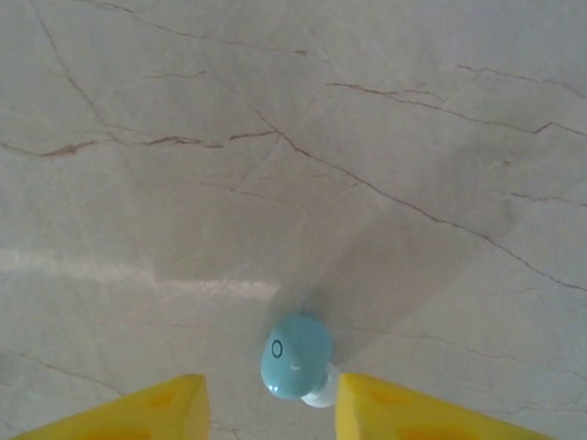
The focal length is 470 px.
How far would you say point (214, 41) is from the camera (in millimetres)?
96

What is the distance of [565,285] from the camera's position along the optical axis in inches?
4.96

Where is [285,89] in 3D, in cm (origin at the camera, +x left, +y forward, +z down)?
(0.2, 10.1, -2.8)

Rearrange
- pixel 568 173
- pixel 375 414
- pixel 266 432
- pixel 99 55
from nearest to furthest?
pixel 375 414
pixel 99 55
pixel 568 173
pixel 266 432

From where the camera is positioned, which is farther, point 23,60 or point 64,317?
point 64,317

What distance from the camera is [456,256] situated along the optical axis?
120mm

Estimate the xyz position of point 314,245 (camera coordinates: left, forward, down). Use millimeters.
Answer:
(-5, 115, 6)

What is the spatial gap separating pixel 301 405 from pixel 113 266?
65 mm

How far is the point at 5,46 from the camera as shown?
0.301 ft

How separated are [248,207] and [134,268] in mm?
32

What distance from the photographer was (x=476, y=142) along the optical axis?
0.359 ft

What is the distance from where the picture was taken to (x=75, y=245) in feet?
0.36

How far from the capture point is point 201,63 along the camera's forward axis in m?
0.10

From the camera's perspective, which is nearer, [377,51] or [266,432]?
[377,51]

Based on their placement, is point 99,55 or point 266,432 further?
point 266,432

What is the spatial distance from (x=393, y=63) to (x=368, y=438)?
73mm

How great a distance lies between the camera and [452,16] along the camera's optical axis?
0.10 m

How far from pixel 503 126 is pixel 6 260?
0.12m

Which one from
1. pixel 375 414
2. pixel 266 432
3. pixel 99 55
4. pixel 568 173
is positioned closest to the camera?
pixel 375 414

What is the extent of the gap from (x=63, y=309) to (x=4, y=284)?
15mm

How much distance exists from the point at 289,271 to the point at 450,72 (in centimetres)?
5.8

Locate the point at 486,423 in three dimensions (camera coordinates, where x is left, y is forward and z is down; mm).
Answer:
(-28, 71, 30)

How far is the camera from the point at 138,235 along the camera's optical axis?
10.9 cm
